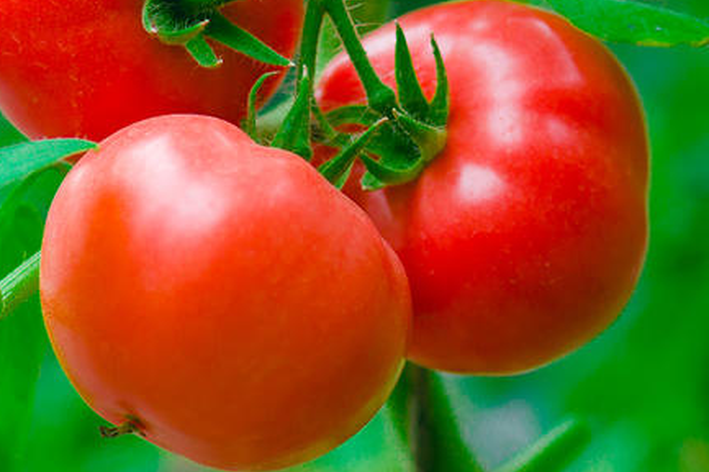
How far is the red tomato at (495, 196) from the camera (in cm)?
86.6
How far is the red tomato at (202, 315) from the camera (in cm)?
81.7
